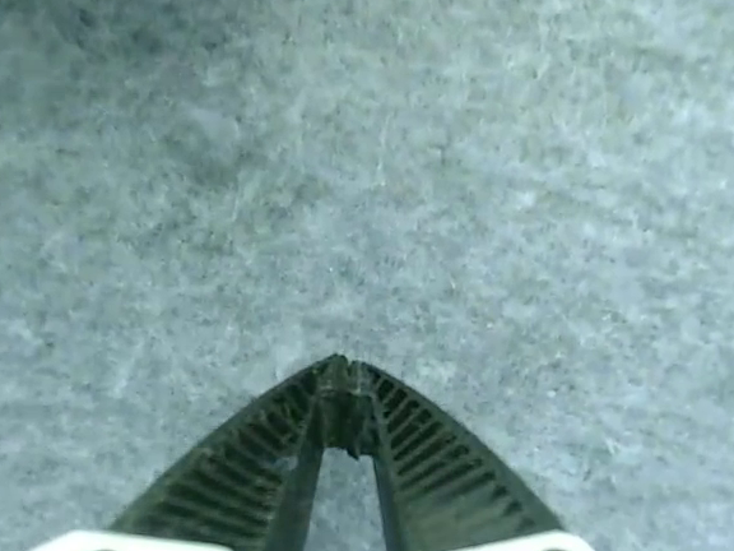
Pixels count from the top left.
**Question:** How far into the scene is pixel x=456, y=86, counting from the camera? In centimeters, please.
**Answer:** 14.3 cm

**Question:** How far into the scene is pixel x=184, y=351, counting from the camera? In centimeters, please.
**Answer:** 14.2 cm

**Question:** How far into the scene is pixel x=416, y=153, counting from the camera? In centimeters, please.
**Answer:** 14.2 cm

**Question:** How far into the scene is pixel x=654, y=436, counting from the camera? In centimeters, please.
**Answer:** 12.8 cm

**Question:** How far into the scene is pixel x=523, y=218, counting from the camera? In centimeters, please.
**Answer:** 13.7 cm

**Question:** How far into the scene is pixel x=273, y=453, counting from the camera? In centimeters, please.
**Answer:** 9.7 cm

